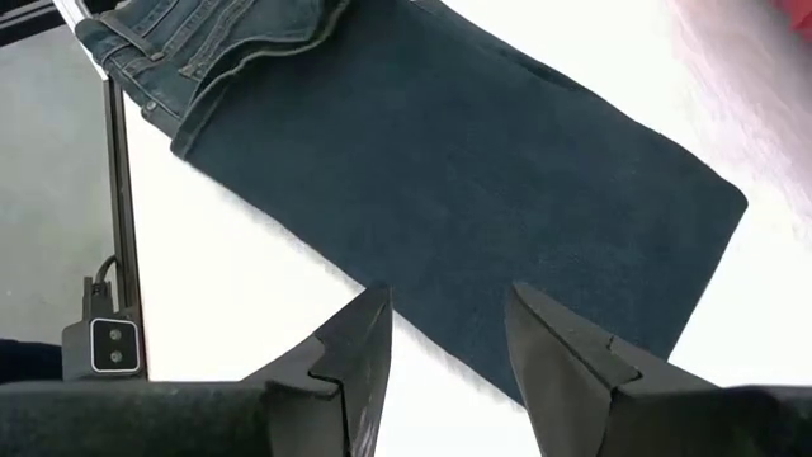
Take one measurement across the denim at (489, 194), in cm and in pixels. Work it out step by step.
True span ≈ 41.1 cm
Edge pixels: (293, 53), (679, 332)
Apparent span = √((679 - 293)² + (332 - 53)²) = 476 px
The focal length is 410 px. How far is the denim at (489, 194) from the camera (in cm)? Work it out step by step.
Distance = focal length · true span / apparent span = 410 · 41.1 / 476 = 35.4 cm
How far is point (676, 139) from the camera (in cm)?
35.7
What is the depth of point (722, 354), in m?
0.298
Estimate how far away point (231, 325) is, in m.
0.358
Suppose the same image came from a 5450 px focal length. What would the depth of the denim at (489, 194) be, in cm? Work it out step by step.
Distance = focal length · true span / apparent span = 5450 · 41.1 / 476 = 470.6 cm
